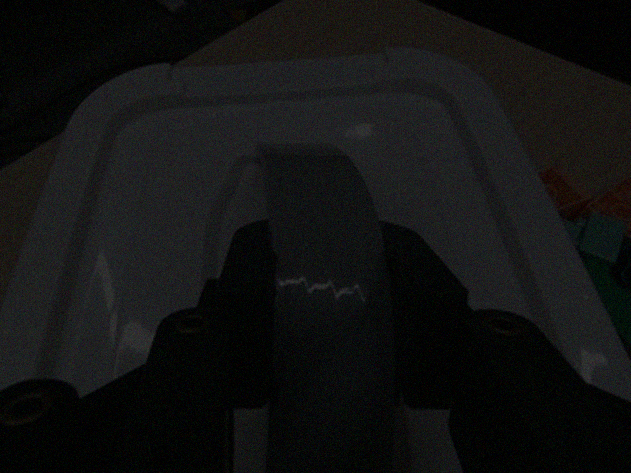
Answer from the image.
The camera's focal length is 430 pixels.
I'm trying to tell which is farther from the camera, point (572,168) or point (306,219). point (572,168)
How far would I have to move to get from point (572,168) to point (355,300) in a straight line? 309 mm
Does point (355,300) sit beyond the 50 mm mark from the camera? yes
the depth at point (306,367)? 83 mm
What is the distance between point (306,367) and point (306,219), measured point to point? 33 mm
